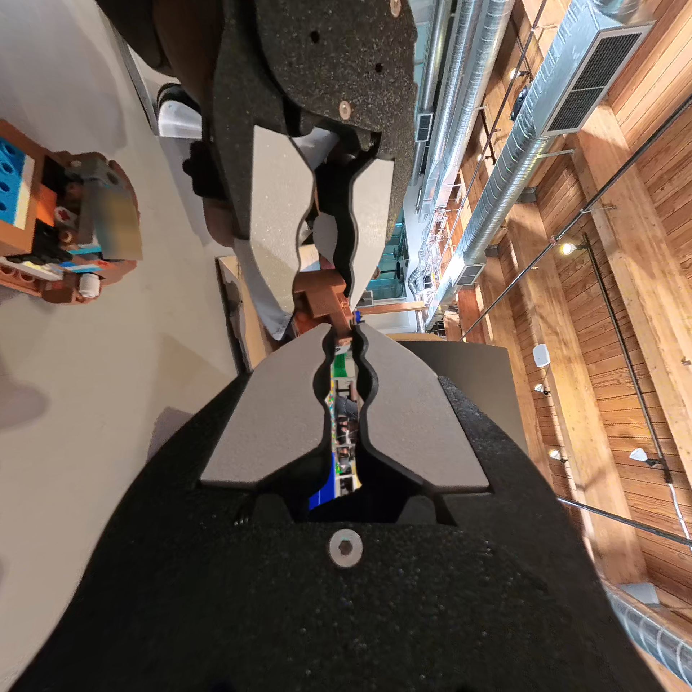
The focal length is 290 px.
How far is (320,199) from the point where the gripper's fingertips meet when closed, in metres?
0.080

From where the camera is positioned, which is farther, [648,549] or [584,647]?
[648,549]

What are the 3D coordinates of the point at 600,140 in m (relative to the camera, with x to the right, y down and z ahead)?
(2.276, -1.840, 2.599)

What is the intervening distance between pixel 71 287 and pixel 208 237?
20.6 centimetres

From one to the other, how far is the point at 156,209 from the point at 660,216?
3531mm

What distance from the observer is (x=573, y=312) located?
341.3 centimetres

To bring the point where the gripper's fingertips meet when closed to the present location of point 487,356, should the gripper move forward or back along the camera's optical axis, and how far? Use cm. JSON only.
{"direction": "forward", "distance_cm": 60.8}

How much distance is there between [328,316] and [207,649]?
12.3 centimetres

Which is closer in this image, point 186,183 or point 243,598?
point 243,598

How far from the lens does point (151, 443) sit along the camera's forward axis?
22.1cm

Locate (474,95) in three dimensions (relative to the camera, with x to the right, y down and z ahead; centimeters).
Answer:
(189.1, -367.9, 426.1)

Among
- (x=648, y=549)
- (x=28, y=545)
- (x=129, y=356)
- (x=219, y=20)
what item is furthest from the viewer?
(x=648, y=549)

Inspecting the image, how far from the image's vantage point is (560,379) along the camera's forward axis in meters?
3.257

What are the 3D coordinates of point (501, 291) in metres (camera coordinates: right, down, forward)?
(2.610, -0.922, 4.872)

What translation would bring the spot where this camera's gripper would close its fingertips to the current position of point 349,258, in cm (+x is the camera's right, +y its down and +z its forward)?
(0.2, -3.8, 1.1)

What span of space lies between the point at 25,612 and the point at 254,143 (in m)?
0.232

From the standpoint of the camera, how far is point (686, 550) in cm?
235.6

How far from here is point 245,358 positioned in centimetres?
36.9

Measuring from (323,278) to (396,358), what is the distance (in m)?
0.074

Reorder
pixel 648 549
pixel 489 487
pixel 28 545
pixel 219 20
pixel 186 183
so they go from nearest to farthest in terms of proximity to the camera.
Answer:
pixel 489 487 → pixel 219 20 → pixel 28 545 → pixel 186 183 → pixel 648 549

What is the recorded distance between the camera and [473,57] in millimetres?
3985

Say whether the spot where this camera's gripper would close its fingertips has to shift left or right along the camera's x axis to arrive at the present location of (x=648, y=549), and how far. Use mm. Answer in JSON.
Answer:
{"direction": "right", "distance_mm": 2813}

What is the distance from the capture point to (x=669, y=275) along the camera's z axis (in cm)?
220.8

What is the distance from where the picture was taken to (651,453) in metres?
2.584

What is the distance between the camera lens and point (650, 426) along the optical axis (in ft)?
8.136

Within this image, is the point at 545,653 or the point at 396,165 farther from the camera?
the point at 396,165

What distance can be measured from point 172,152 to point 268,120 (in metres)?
0.239
